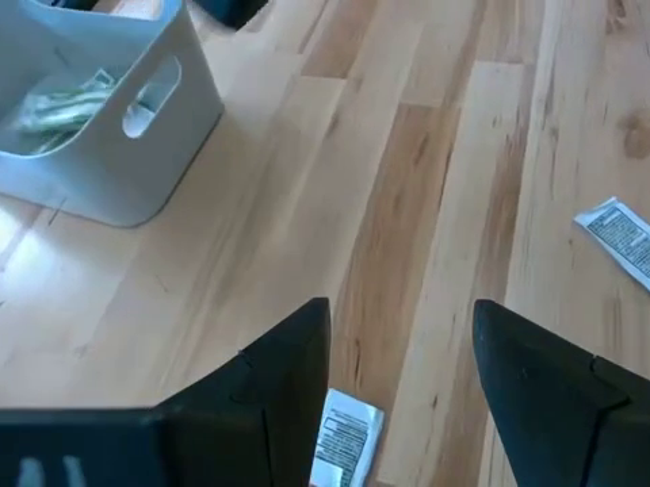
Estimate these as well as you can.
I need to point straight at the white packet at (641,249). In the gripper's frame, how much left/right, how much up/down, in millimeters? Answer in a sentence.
The in-plane displacement from the gripper axis to the white packet at (641,249) amounts to 136 mm right and 26 mm down.
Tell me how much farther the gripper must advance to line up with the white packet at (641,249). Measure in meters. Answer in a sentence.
The forward offset of the white packet at (641,249) from the gripper's fingertips along the gripper's pointing direction is 0.124 m.
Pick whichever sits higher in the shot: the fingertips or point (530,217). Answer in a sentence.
Point (530,217) is higher in the shot.
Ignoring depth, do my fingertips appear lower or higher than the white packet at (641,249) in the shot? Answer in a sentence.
In the shot, the fingertips appear lower than the white packet at (641,249).
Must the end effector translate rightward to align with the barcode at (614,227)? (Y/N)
Y.
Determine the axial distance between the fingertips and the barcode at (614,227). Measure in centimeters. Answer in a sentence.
The forward distance from the fingertips along the gripper's pointing direction to the barcode at (614,227) is 13.5 cm.
